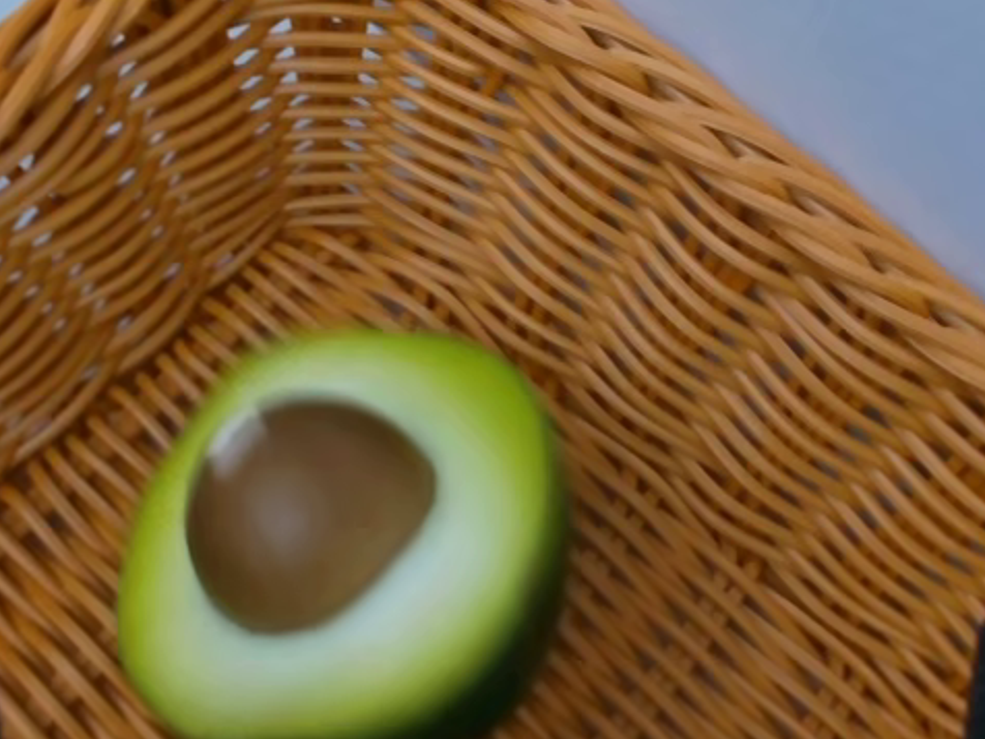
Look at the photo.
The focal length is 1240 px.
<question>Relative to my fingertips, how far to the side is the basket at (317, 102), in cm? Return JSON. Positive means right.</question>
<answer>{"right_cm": -2.6}</answer>
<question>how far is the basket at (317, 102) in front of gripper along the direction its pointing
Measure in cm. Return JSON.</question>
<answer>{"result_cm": 11.0}</answer>
